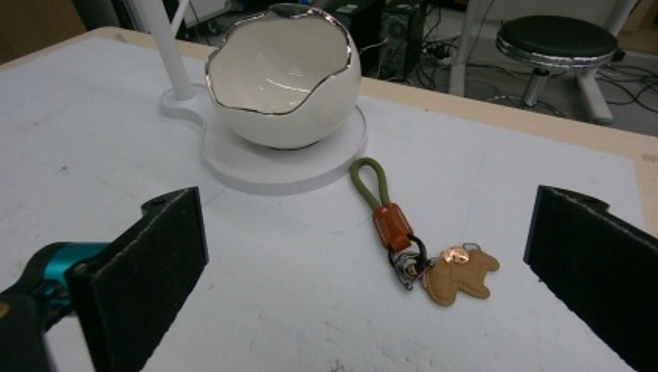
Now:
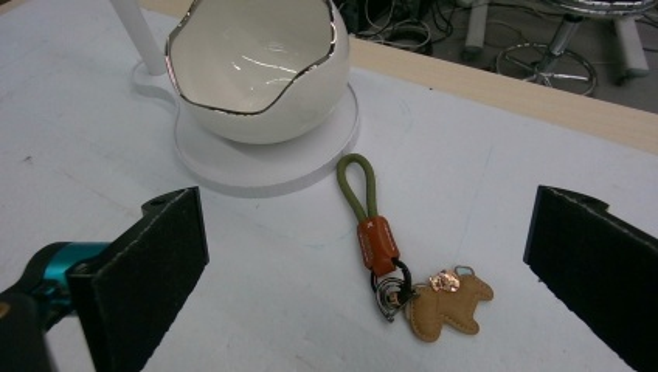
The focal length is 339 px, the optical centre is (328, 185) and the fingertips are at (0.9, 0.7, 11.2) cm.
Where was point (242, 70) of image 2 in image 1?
[265, 90]
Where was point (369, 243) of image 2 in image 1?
[385, 224]
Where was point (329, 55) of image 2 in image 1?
[347, 66]
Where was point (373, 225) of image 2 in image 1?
[387, 210]
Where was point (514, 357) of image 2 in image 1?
[524, 315]
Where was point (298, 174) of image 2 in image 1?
[317, 173]
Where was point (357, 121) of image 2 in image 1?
[366, 133]
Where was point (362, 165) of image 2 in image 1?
[373, 166]
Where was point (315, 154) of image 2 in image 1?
[330, 158]
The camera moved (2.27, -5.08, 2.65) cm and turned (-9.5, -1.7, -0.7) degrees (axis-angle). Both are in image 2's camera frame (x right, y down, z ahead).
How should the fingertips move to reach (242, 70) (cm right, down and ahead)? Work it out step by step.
Same point in image 1: (265, 90)
Lens distortion: small
Without the rotation = (265, 90) rotated by (9.5, 1.7, 0.7) degrees = (273, 26)
Disparity in y = 26 - 70 = -44 px
Pixels from centre = 26 - 185 = -159 px
Depth = (focal length * move down - pixels from centre * move ahead) / disparity = (339 * (-5.08) - (-159) * 2.65) / (-44) = (-1722.12 - (-421.35)) / (-44) = -1300.77 / (-44) = 29.6 cm
Right of the camera = (x - centre x) * depth / focal length = (242 - 328) * 29.6 / 339 = -7.5 cm
Down from the camera = (y - centre y) * depth / focal length = (70 - 185) * 29.6 / 339 = -10.0 cm
Offset = (right, down, depth) - fingertips = (-7.5, -10.0, 29.6) - (0.9, 0.7, 11.2) = (-8.4, -10.7, 18.4) cm
Between the fingers? no
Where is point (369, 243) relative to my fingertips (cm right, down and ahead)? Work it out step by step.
Same point in image 1: (385, 224)
Lens distortion: small
Without the rotation = (385, 224) rotated by (9.5, 1.7, 0.7) degrees = (395, 168)
Disparity in y = 168 - 243 = -75 px
Pixels from centre = 168 - 185 = -17 px
Depth = (focal length * move down - pixels from centre * move ahead) / disparity = (339 * (-5.08) - (-17) * 2.65) / (-75) = (-1722.12 - (-45.05)) / (-75) = -1677.07 / (-75) = 22.4 cm
Right of the camera = (x - centre x) * depth / focal length = (369 - 328) * 22.4 / 339 = 2.7 cm
Down from the camera = (y - centre y) * depth / focal length = (243 - 185) * 22.4 / 339 = 3.8 cm
Offset = (right, down, depth) - fingertips = (2.7, 3.8, 22.4) - (0.9, 0.7, 11.2) = (1.8, 3.1, 11.2) cm
Between the fingers? no
